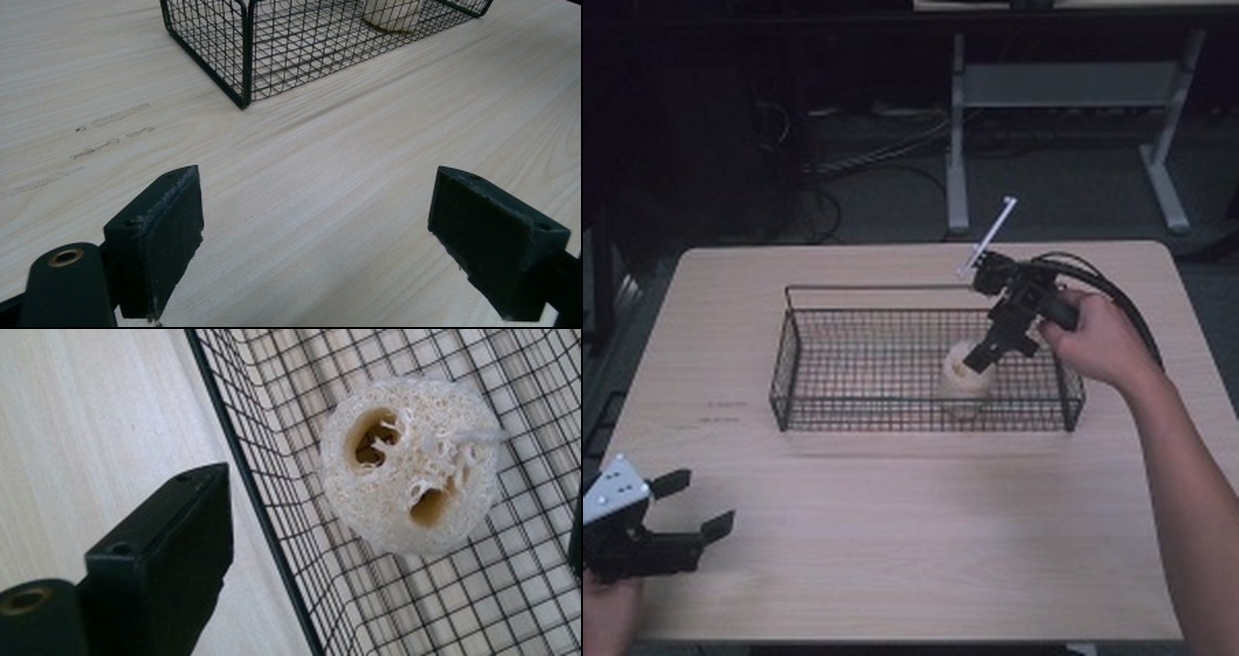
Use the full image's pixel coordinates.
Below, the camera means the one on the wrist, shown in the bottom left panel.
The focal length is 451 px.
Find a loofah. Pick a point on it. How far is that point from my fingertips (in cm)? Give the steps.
Where the fingertips would meet: at (392, 481), depth ≈ 11.2 cm
Loofah: at (406, 478), depth ≈ 15.0 cm
Forward = object depth − fingertip depth = 15.0 − 11.2 = 3.8 cm
Right of the fingertips ≈ 0.8 cm
Down from the fingertips ≈ 0.2 cm
Total distance = √(forward² + right² + down²) = √(3.8² + 0.8² + 0.2²) = 3.9 cm
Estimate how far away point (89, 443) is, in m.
0.241
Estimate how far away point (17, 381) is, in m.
0.248
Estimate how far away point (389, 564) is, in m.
0.225
